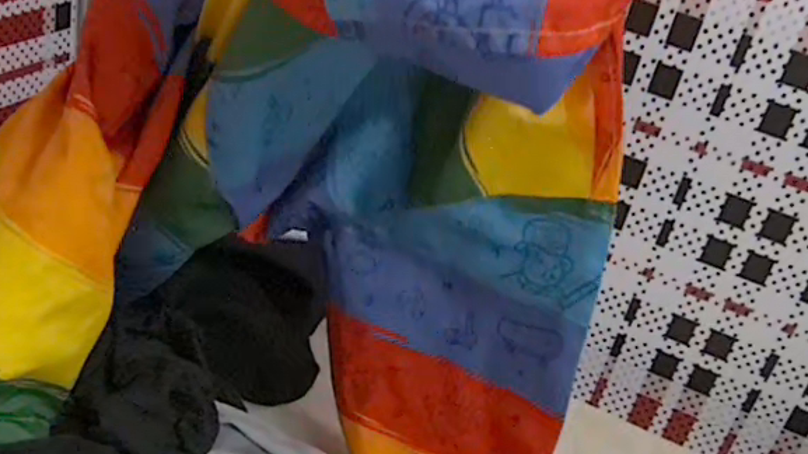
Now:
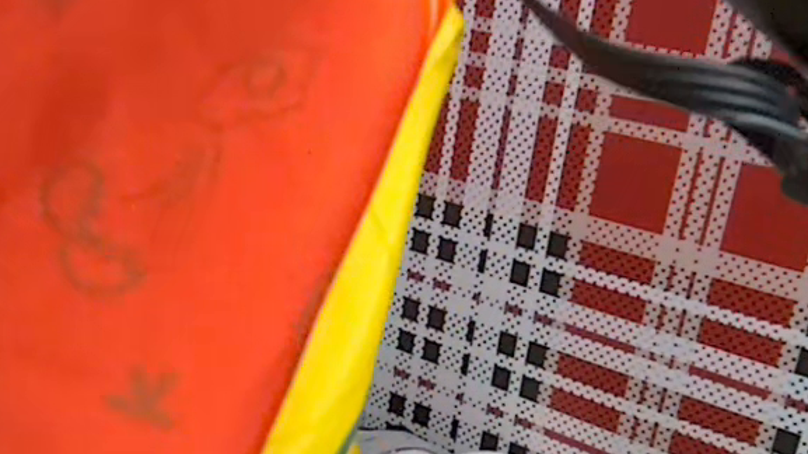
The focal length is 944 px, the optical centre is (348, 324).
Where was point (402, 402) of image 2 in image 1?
hidden
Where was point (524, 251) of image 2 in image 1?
out of view
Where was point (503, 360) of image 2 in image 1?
hidden
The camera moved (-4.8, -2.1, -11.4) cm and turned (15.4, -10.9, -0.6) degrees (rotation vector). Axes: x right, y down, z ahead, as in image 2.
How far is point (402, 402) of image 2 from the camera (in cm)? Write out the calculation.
Same point in image 1: hidden, so can't triangulate
Depth by eye ≈ 99.4 cm
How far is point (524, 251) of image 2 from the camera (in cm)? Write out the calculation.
Same point in image 1: out of view, so can't triangulate
Depth by eye ≈ 87.8 cm
